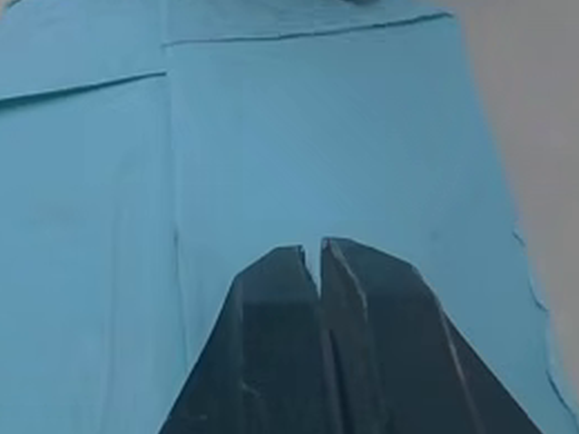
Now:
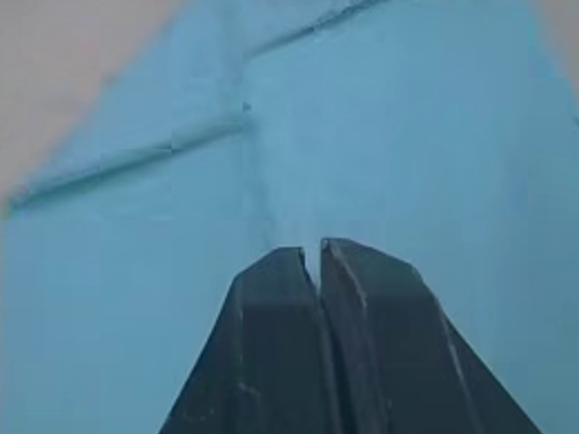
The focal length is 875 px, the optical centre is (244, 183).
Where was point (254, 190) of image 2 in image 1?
[209, 199]
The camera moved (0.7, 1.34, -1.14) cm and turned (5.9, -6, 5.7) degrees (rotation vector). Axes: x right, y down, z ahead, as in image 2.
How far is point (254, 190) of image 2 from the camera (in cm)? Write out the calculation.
Match in image 1: (209, 199)
Lens distortion: small
With the camera's turn undone = (209, 199) rotated by (-5.9, 6, -5.7) degrees = (307, 288)
Parallax in y = 288 - 190 = 98 px
Pixels from centre = 288 - 183 = 105 px
Depth = (focal length * move down - pixels from centre * move ahead) / parallax = (875 * 1.34 - 105 * (-1.14)) / 98 = (1172.5 - (-119.7)) / 98 = 1292.2 / 98 = 13.2 cm
